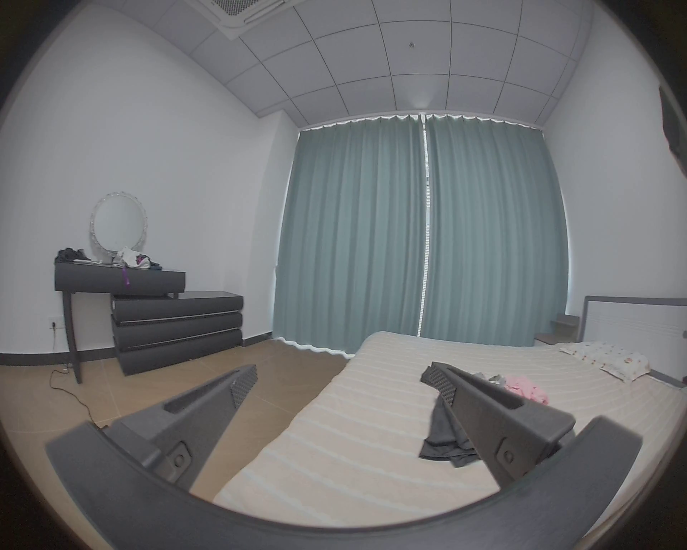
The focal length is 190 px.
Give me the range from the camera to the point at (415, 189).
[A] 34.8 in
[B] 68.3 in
B

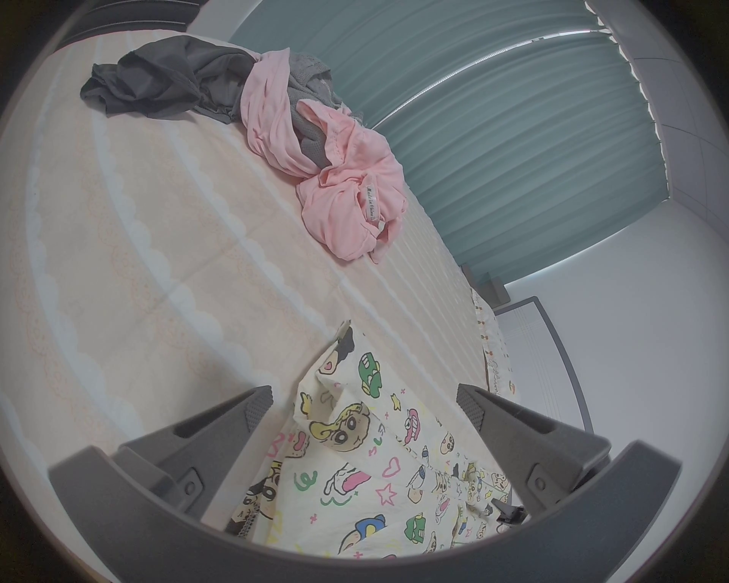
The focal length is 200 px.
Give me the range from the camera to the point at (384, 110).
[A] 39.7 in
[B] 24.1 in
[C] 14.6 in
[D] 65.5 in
A

